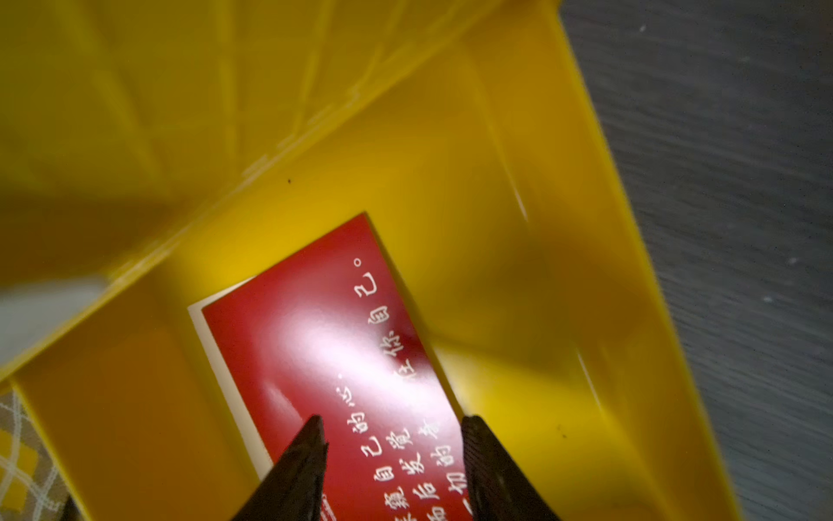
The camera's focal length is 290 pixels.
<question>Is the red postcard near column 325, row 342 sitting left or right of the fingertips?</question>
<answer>Left!</answer>
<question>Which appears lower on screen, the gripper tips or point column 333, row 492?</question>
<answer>Point column 333, row 492</answer>
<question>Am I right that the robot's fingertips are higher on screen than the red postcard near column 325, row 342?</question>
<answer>Nope</answer>
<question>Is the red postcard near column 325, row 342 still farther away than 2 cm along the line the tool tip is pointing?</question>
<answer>Yep</answer>
